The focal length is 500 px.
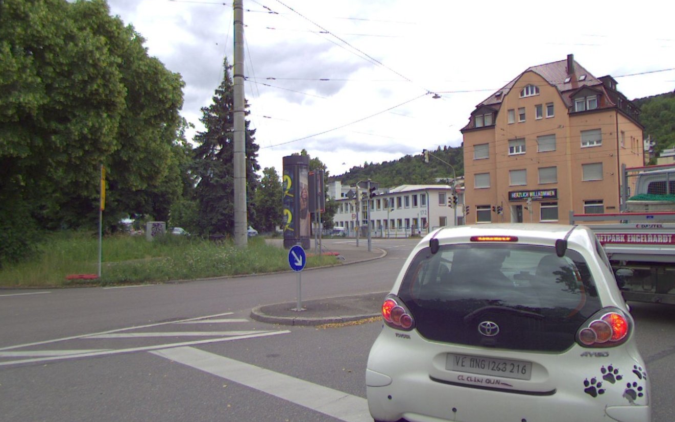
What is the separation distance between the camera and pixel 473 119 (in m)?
57.6

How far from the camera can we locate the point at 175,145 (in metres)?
42.1

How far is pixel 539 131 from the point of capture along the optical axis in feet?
173

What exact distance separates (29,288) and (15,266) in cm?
308

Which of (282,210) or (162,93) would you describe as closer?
(162,93)

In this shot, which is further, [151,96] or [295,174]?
[295,174]

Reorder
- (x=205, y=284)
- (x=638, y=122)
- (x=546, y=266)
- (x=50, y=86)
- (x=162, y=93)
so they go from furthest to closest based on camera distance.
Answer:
(x=638, y=122) → (x=162, y=93) → (x=50, y=86) → (x=205, y=284) → (x=546, y=266)

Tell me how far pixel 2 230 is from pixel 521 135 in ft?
161

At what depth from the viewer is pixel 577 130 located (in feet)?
166

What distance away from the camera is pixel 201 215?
31.4 meters

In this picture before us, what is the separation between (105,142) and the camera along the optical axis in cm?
1567

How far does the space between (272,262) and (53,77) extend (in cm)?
874

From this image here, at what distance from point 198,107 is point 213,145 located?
254 centimetres

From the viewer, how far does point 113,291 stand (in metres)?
11.6

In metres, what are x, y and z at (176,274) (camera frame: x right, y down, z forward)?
(-5.07, 1.90, 15.61)

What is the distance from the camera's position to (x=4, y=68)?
1334 cm

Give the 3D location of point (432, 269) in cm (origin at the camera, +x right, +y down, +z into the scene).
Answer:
(70, 41, 373)

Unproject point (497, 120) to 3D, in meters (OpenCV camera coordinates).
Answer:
(17.33, -9.49, 55.36)

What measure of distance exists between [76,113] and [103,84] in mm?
1215

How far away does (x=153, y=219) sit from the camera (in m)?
32.5

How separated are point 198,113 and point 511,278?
29949 millimetres

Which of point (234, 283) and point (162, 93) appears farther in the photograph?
point (162, 93)

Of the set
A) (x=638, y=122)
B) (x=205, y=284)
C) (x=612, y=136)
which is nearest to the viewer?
(x=205, y=284)
